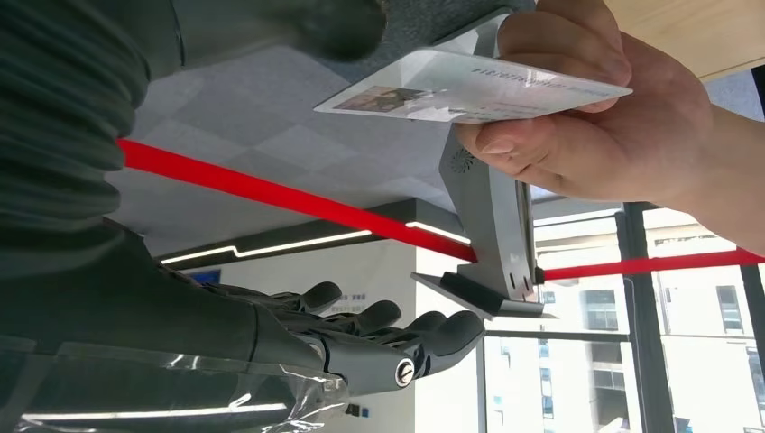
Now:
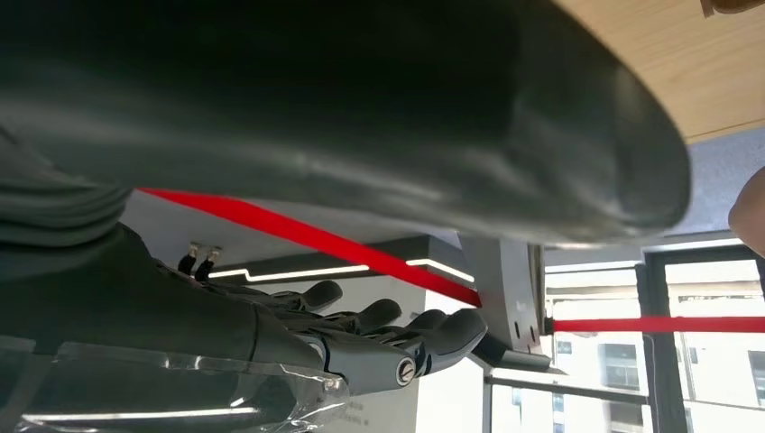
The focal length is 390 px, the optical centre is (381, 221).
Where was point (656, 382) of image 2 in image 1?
[636, 321]
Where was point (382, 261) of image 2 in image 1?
[380, 223]
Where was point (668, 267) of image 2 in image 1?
[645, 213]
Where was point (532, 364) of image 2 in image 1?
[527, 311]
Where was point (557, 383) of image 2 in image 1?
[544, 330]
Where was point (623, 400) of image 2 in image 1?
[604, 339]
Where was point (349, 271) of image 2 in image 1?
[342, 239]
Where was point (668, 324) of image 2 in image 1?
[650, 265]
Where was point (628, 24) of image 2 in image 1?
out of view
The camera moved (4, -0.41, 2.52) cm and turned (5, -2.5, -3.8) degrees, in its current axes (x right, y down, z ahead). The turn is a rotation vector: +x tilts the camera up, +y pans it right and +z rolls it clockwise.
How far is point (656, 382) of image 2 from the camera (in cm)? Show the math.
Match in image 1: (636, 321)
Lens distortion: small
Corrected for the turn = (636, 321) rotated by (-5, 2.5, 3.8) degrees = (660, 380)
Disparity in x = 660 - 656 = 4 px, too small to triangulate
Estimated depth ≈ 266.8 cm
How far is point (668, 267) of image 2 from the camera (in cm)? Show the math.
Match in image 1: (645, 213)
Lens distortion: small
Corrected for the turn = (645, 213) rotated by (-5, 2.5, 3.8) degrees = (671, 266)
Disparity in x = 671 - 668 = 3 px, too small to triangulate
Estimated depth ≈ 299.9 cm
